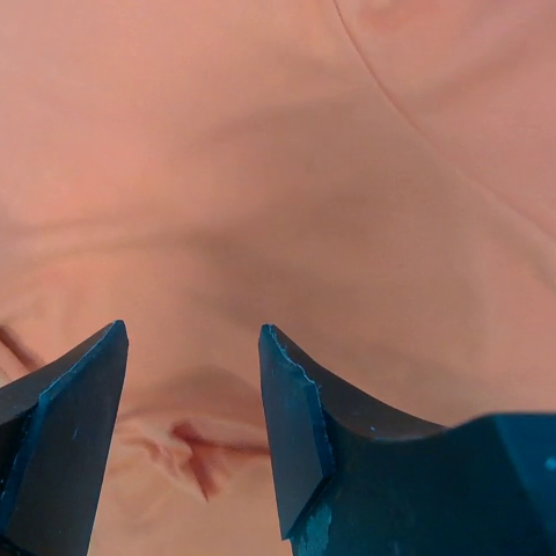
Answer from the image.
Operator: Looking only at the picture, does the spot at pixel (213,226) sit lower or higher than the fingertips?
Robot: In the picture, the spot at pixel (213,226) appears higher than the fingertips.
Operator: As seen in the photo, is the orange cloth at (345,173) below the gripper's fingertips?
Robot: No.
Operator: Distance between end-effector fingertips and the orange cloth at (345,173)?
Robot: Close to 88 mm.
